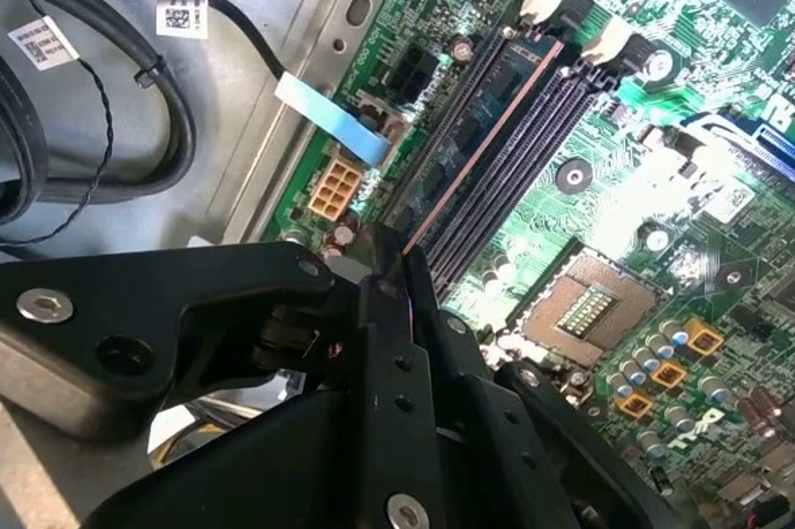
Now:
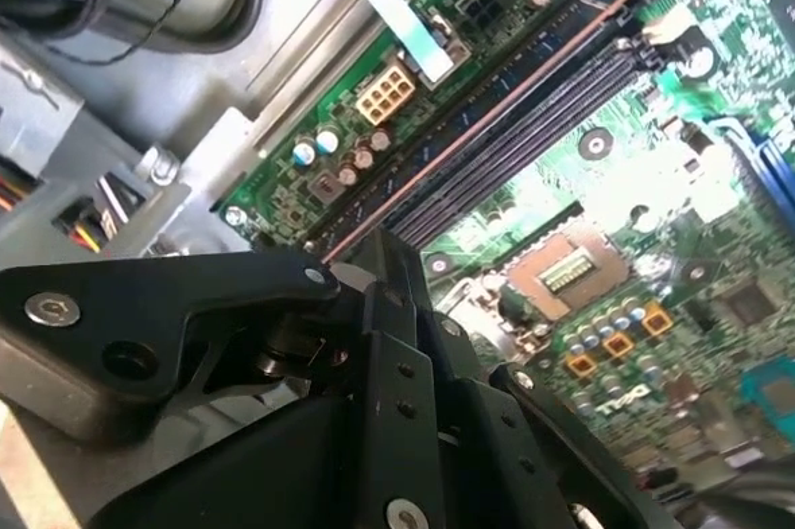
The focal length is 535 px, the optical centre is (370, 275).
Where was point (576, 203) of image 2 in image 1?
[573, 241]
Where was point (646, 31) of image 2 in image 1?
[585, 54]
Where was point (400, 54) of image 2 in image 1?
[338, 145]
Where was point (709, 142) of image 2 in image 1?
[697, 142]
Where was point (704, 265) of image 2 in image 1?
[738, 268]
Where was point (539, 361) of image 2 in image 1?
[587, 410]
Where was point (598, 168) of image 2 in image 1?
[585, 199]
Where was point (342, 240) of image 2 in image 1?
hidden
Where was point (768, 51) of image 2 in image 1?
[730, 34]
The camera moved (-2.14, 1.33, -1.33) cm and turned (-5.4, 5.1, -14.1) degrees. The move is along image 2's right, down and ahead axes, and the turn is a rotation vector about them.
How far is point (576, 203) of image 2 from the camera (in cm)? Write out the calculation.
In image 1: (573, 241)
Lens distortion: small
With the camera's turn undone = (573, 241) rotated by (5.4, -5.1, 14.1) degrees = (530, 236)
Shift in x = 530 - 576 = -46 px
Pixels from centre = 530 - 370 = 160 px
Depth = (focal length * move right - pixels from centre * move ahead) / shift = (535 * (-2.14) - 160 * (-1.33)) / (-46) = (-1144.9 - (-212.8)) / (-46) = -932.1 / (-46) = 20.3 cm
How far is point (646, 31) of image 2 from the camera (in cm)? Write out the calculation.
In image 1: (585, 54)
Lens distortion: small
With the camera's turn undone = (585, 54) rotated by (5.4, -5.1, 14.1) degrees = (592, 57)
Shift in x = 592 - 646 = -54 px
Pixels from centre = 592 - 370 = 222 px
Depth = (focal length * move right - pixels from centre * move ahead) / shift = (535 * (-2.14) - 222 * (-1.33)) / (-54) = (-1144.9 - (-295.26)) / (-54) = -849.64 / (-54) = 15.7 cm
